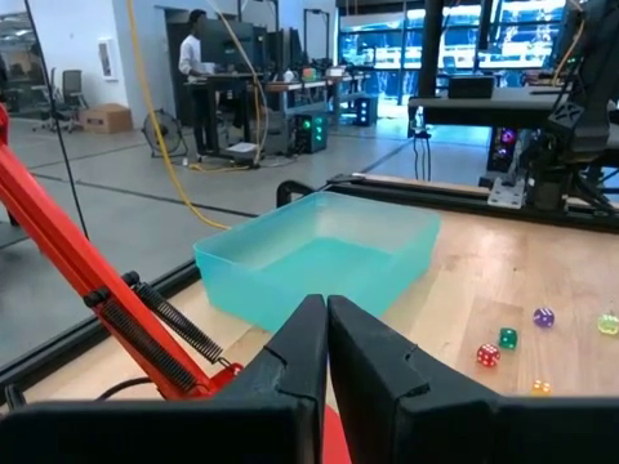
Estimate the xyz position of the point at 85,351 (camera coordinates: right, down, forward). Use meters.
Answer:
(-0.204, 0.109, 0.367)

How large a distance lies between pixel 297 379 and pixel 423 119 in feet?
3.838

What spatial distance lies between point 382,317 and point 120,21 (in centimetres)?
609.6

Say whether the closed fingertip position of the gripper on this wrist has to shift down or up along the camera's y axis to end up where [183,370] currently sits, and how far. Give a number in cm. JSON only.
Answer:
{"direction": "down", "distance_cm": 4.7}

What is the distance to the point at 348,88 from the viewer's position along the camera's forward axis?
4.963m

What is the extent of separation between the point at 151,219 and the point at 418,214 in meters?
2.766

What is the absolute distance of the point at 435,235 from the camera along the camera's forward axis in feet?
1.655

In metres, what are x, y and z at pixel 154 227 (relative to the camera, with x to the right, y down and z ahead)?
(-1.082, -0.031, 2.848)

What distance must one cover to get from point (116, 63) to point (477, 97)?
554.6 centimetres

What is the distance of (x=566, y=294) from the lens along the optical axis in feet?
1.535

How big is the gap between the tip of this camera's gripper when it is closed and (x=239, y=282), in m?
0.297

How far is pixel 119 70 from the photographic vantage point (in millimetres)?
5409

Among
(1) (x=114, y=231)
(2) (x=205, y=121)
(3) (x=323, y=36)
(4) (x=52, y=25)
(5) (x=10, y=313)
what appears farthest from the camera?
(4) (x=52, y=25)

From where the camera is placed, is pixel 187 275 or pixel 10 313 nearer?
pixel 187 275

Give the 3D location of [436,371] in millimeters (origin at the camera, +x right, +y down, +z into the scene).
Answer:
(20, 22, 67)

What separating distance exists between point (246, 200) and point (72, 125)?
3999 millimetres

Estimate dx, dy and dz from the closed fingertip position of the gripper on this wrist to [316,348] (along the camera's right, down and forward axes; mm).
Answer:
(-3, 1, -35)

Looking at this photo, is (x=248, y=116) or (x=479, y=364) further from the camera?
(x=248, y=116)

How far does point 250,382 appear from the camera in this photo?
0.062m

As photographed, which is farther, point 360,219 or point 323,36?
point 323,36

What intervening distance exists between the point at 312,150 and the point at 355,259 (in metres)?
4.428

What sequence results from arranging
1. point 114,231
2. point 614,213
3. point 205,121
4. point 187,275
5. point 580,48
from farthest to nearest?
1. point 205,121
2. point 114,231
3. point 614,213
4. point 580,48
5. point 187,275

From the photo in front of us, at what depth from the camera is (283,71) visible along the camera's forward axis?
14.345ft

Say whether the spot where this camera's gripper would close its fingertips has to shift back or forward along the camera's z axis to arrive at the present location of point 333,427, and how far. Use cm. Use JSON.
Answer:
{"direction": "forward", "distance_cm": 15.7}

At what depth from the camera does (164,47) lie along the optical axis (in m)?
5.102

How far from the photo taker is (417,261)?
0.477 metres

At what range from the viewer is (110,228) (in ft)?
9.274
